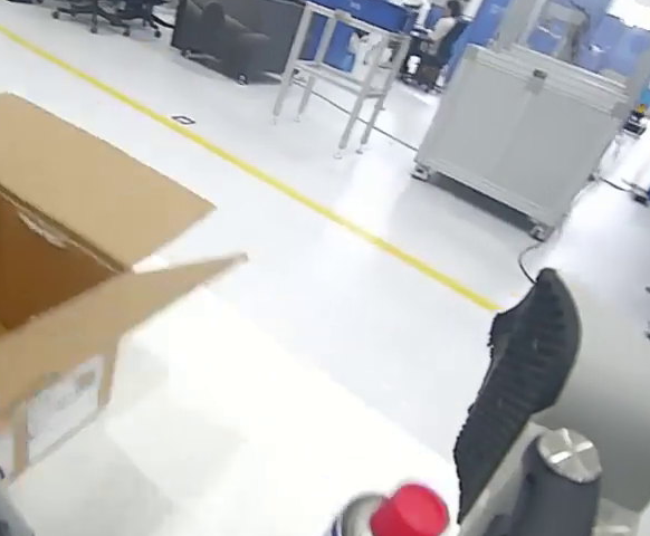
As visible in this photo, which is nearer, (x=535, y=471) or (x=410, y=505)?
(x=535, y=471)

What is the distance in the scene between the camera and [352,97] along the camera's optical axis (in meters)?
4.895

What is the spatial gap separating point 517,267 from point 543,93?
108.7 centimetres

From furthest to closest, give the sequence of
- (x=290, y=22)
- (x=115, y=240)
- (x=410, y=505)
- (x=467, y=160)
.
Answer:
1. (x=290, y=22)
2. (x=467, y=160)
3. (x=115, y=240)
4. (x=410, y=505)

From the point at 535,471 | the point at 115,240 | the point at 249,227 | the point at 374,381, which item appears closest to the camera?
the point at 535,471

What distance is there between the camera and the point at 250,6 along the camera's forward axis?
4.257m

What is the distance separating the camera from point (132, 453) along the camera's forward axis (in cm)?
45.5

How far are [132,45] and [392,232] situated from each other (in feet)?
9.115

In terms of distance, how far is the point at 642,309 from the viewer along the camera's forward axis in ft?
9.761

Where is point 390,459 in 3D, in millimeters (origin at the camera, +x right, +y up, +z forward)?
(62, -201, 562)

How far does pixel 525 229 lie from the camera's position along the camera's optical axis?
11.518 ft

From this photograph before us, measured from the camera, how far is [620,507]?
8.4 centimetres

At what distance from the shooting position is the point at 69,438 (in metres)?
0.442

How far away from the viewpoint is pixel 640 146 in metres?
5.667

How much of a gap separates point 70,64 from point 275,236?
6.705 feet

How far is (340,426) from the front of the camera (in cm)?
57.5

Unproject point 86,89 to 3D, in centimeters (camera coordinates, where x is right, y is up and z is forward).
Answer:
(-139.5, 102.4, 292.2)

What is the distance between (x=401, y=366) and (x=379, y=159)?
2.179m

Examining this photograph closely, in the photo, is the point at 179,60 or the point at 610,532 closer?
the point at 610,532

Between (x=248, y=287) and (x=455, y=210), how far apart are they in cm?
182.8

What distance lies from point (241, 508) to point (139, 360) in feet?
0.633

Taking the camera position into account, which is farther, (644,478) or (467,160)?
(467,160)

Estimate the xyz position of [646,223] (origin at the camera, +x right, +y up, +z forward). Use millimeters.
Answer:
(2599, 356, 4668)
